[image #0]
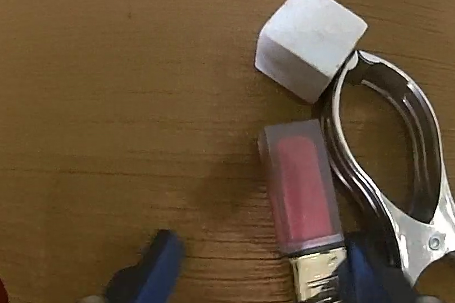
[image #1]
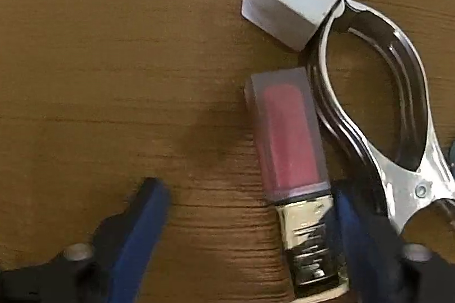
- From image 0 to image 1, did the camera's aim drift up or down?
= down
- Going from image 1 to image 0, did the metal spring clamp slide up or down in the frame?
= down
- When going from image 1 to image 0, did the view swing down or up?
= up
